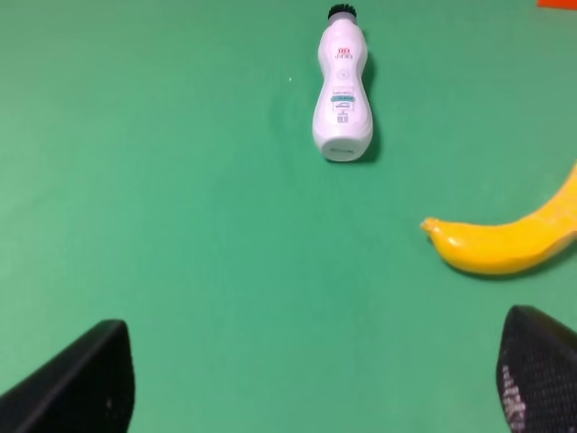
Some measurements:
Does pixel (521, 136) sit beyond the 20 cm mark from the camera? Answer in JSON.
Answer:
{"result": true}
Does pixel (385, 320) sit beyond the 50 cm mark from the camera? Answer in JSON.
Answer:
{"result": false}
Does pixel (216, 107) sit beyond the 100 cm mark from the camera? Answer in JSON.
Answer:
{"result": false}
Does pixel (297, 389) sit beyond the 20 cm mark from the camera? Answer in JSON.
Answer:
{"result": true}
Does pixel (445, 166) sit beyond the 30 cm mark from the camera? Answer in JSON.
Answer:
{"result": true}
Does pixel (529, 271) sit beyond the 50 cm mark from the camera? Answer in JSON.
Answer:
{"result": false}
